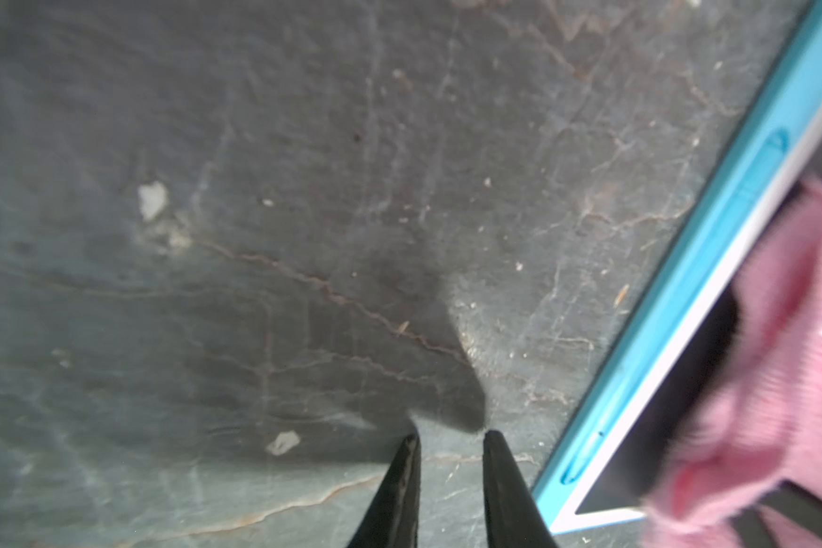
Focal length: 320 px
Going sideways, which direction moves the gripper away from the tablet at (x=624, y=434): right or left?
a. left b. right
a
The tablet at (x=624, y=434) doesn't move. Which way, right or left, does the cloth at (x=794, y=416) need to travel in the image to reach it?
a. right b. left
b
